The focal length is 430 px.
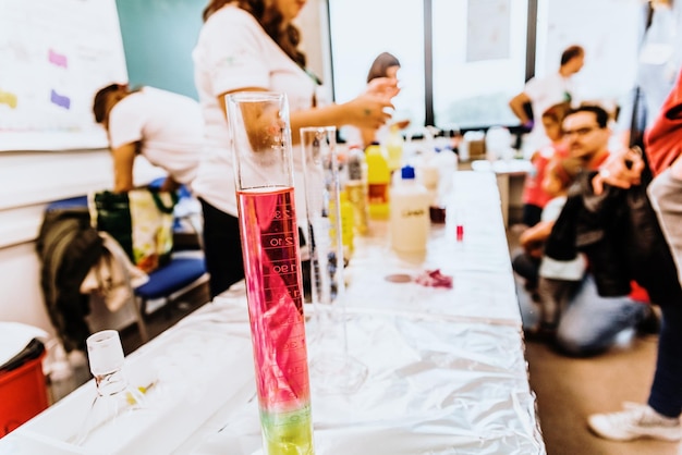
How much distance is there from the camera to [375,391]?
0.56 meters

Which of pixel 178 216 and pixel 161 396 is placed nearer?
pixel 161 396

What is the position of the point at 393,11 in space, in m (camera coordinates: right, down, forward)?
(0.47, -1.92, 3.84)

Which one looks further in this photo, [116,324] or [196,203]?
[196,203]

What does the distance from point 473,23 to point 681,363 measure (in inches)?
132

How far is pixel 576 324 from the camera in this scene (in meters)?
1.97

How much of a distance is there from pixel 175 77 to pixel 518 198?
2.77 m

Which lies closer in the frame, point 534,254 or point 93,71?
point 93,71

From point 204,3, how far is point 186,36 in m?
0.33

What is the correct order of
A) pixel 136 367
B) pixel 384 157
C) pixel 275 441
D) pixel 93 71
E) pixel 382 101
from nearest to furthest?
1. pixel 275 441
2. pixel 136 367
3. pixel 382 101
4. pixel 384 157
5. pixel 93 71

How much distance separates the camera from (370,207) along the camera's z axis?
1567 millimetres

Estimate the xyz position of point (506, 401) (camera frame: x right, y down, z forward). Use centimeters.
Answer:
(20, 21, 53)

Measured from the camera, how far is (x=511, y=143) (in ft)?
12.0

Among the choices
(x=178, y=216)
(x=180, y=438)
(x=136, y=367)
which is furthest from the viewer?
(x=178, y=216)

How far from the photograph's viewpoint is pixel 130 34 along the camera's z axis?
2086 millimetres

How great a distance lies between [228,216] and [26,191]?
931 mm

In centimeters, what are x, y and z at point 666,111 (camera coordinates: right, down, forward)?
(81, -29, 108)

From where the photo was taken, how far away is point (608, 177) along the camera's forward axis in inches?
56.2

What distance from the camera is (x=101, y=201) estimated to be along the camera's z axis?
71.7 inches

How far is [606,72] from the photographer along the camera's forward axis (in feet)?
10.7

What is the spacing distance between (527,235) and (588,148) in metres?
0.58

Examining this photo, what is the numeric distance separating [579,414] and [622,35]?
2.97 metres

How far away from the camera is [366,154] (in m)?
1.54
